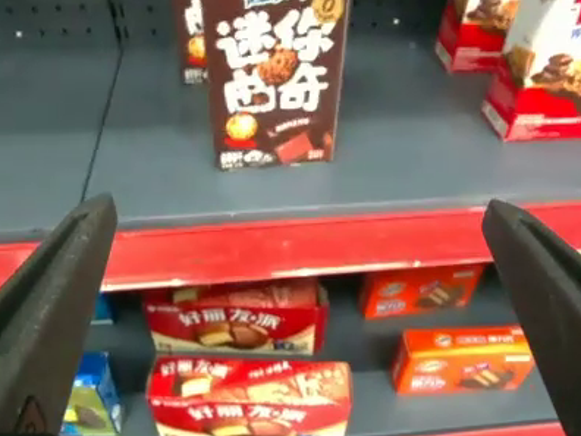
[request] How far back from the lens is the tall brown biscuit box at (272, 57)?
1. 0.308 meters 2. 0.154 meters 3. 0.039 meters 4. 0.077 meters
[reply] 1.
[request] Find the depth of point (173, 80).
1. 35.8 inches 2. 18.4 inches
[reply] 2.
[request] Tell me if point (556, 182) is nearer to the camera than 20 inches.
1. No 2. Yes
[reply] 2.
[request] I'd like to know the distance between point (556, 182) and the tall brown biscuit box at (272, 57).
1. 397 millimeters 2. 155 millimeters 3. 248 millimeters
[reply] 3.
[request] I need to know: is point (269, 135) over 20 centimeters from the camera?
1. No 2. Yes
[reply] 2.
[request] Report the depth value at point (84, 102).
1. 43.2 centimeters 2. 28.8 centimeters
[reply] 1.
